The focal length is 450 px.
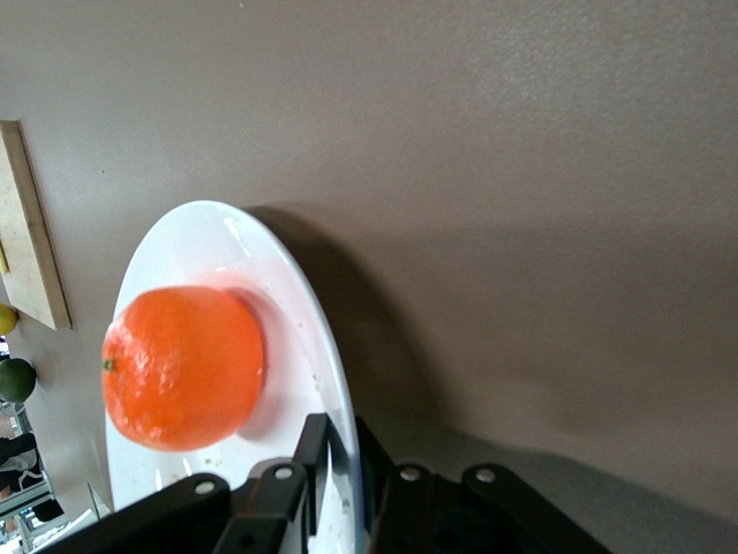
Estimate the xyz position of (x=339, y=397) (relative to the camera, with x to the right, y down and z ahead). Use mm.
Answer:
(-10, 35, 131)

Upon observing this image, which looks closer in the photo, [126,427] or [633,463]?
[633,463]

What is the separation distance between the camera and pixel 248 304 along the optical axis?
19.5cm

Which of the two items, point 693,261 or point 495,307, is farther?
point 495,307

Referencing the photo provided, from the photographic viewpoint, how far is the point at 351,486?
0.132 metres

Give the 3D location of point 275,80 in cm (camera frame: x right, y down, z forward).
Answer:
(-3.8, -7.8, 17.4)

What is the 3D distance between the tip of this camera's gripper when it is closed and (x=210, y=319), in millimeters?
72

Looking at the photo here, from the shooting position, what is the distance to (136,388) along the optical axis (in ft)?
0.542

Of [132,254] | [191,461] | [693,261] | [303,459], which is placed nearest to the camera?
[693,261]

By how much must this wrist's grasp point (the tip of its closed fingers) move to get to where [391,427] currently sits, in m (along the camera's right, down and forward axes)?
(0.018, -0.002, 0.009)

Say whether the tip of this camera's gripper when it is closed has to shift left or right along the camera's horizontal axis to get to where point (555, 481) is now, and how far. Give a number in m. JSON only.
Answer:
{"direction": "right", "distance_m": 0.064}

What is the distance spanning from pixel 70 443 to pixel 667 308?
0.900m

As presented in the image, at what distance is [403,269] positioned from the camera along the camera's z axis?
0.493ft

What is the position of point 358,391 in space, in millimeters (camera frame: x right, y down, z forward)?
(-6, 46, 182)

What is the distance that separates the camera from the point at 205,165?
8.88 inches

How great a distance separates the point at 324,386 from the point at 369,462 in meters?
0.028

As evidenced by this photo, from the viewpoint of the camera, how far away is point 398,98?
0.137 meters

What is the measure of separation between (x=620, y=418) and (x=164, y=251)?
7.75 inches

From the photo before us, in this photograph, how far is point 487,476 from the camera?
0.108 meters

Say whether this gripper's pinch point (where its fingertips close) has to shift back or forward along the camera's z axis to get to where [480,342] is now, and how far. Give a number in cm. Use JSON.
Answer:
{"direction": "back", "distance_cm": 2.8}

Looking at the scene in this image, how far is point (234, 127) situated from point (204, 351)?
0.328 ft

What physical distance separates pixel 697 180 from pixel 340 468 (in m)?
0.120

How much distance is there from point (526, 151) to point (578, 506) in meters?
0.100

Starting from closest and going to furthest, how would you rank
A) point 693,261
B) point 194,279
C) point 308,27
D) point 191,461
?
point 693,261 < point 308,27 < point 194,279 < point 191,461

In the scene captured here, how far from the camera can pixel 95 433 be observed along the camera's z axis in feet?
1.892

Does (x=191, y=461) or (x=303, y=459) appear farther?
(x=191, y=461)

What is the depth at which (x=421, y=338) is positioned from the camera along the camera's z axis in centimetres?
15.2
